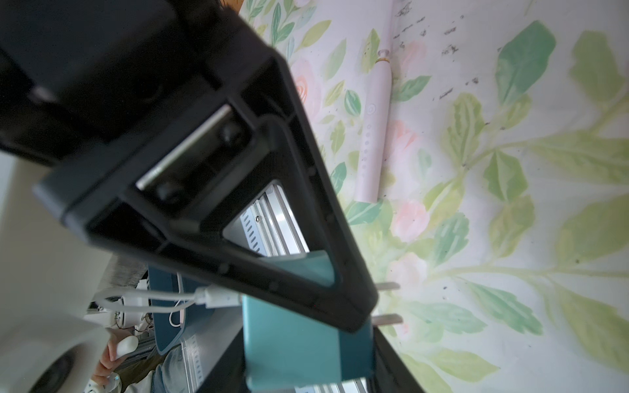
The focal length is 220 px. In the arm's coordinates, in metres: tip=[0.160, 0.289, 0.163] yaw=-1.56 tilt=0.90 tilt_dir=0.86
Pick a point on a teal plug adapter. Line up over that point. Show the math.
Teal plug adapter: at (292, 340)
Going straight down, the gripper lands at: (423, 274)
Gap right in the picture: about 0.011 m, ignoring height (the point only appears left of the landing spot because of the viewpoint)
Gap up in the picture: about 0.006 m, ignoring height (the point only appears below the landing spot because of the viewpoint)
Picture right, in the arm's axes = (cos(yaw), sin(yaw)) = (cos(-1.56), sin(-1.56)) = (0.011, -1.000)
Picture up, in the arm's axes = (-sin(yaw), cos(yaw)) = (1.000, 0.011)
Move = gap right * picture right + gap up * picture up = 0.011 * (0.011, -1.000) + 0.006 * (1.000, 0.011) = (0.006, -0.011) m
New position = tip + move = (0.160, 0.289) + (0.006, -0.011) = (0.166, 0.278) m
Length of the move = sqrt(0.006^2 + (-0.011)^2) = 0.013 m
Lined up before the move (within 0.02 m)? 0.013 < 0.02, so yes
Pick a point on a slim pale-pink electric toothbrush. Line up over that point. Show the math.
Slim pale-pink electric toothbrush: at (372, 129)
Going straight down, the gripper lands at: (423, 274)
Gap right in the picture: about -0.037 m
Gap up in the picture: about 0.133 m
Picture right, in the arm's axes = (cos(yaw), sin(yaw)) = (cos(-1.56), sin(-1.56)) = (0.011, -1.000)
Picture up, in the arm's axes = (-sin(yaw), cos(yaw)) = (1.000, 0.011)
Move = gap right * picture right + gap up * picture up = -0.037 * (0.011, -1.000) + 0.133 * (1.000, 0.011) = (0.133, 0.038) m
New position = tip + move = (0.160, 0.289) + (0.133, 0.038) = (0.293, 0.327) m
Length of the move = sqrt(0.133^2 + 0.038^2) = 0.138 m
Lined up before the move (within 0.02 m)? 0.138 >= 0.02, so no
